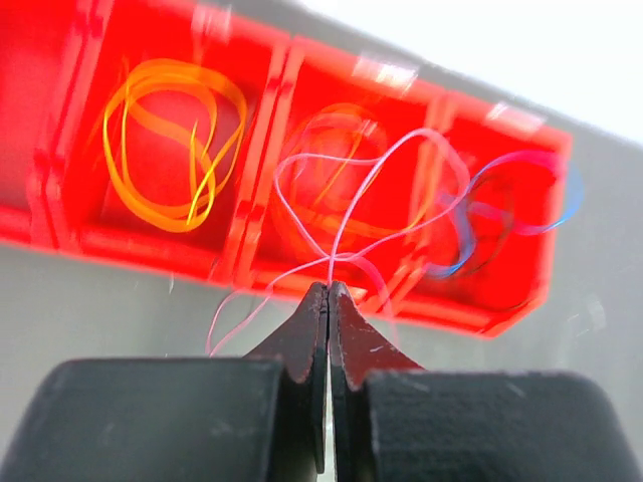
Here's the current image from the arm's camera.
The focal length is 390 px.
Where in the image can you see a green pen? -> No green pen in view.
